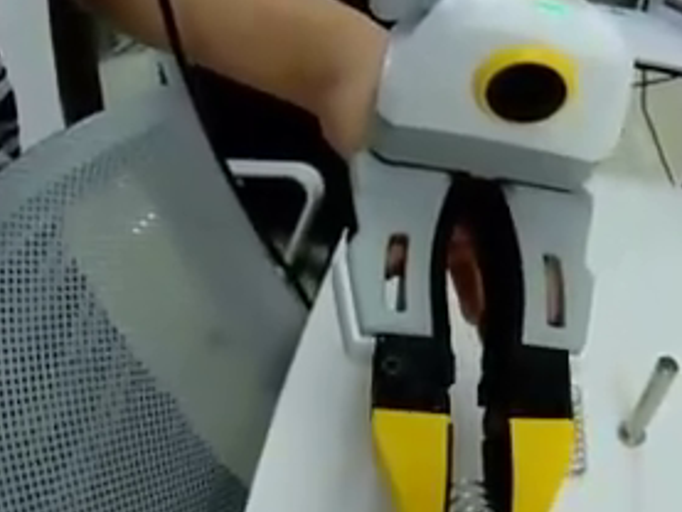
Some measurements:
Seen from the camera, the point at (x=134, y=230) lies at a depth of 24.2 cm.
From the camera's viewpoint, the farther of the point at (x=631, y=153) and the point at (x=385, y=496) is the point at (x=631, y=153).
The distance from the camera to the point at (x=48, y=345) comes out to 19.2 cm.
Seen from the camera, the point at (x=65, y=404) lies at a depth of 19.2 cm.
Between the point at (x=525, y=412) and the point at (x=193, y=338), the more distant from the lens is the point at (x=193, y=338).
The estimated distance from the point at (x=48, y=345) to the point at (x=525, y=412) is 18.6 cm.
